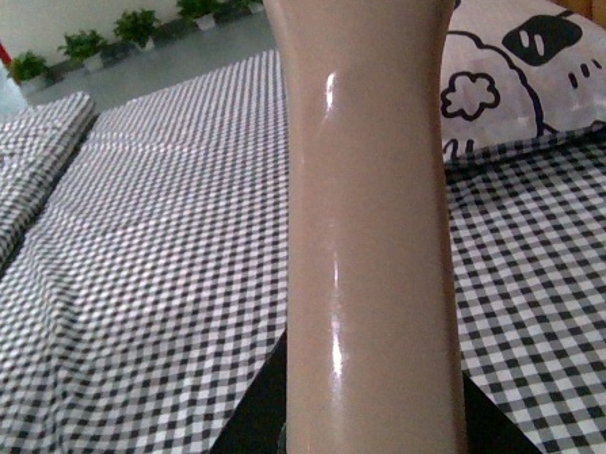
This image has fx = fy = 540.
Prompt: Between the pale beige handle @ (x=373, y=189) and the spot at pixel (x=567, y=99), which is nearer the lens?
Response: The pale beige handle @ (x=373, y=189).

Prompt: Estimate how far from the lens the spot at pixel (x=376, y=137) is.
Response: 8.1 cm.

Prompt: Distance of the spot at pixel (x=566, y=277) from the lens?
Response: 53.0 cm.

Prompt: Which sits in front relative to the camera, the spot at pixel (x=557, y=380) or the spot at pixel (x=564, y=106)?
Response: The spot at pixel (x=557, y=380).

